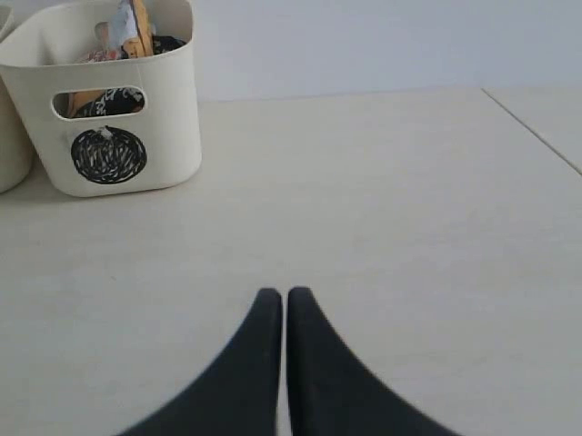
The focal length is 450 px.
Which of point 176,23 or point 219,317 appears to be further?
point 176,23

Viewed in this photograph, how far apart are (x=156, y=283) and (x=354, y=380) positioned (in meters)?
0.319

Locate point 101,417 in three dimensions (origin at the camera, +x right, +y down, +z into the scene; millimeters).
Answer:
(-115, 134, 276)

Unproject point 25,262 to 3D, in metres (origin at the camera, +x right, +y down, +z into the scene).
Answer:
(-0.230, 0.055, 0.395)

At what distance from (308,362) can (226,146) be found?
49.4cm

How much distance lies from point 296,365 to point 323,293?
10.70 inches

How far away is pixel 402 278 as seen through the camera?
1.196 feet

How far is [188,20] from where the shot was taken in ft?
1.681

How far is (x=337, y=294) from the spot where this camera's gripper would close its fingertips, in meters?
0.239

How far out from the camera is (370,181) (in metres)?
0.486

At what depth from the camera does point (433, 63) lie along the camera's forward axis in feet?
2.167

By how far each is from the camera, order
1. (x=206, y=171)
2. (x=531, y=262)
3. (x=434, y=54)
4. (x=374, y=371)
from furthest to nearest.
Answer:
(x=434, y=54) → (x=206, y=171) → (x=531, y=262) → (x=374, y=371)

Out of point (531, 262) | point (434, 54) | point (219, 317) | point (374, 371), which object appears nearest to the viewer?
point (374, 371)

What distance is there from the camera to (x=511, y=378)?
0.290m

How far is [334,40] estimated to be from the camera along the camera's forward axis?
24.75 inches

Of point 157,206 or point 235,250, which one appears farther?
point 157,206

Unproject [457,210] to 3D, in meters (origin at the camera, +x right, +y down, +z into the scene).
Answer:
(0.163, 0.011, 0.438)

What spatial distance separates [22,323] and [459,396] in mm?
311

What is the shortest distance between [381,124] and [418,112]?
69 millimetres

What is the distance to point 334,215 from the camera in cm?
43.6

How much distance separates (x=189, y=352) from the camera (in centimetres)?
31.3

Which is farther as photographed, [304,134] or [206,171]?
[304,134]

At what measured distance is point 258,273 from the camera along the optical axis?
0.373m

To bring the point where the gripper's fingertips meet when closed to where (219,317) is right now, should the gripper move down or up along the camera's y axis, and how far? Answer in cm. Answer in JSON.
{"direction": "down", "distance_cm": 5.7}

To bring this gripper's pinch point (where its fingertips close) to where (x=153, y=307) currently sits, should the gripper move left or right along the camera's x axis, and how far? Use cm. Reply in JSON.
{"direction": "left", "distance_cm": 10.5}

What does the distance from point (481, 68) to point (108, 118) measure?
53.2 centimetres

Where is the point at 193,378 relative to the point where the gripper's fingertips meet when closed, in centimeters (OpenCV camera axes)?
(-6.3, 8.6, 17.6)
